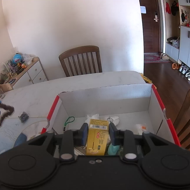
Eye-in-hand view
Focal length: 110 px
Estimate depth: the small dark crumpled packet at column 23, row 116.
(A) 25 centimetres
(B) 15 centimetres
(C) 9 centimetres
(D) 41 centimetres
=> (D) 41 centimetres
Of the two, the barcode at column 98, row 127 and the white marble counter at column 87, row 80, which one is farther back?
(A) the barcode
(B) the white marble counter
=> (B) the white marble counter
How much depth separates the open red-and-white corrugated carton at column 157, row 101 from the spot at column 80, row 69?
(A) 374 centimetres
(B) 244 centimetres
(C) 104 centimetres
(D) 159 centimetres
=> (C) 104 centimetres
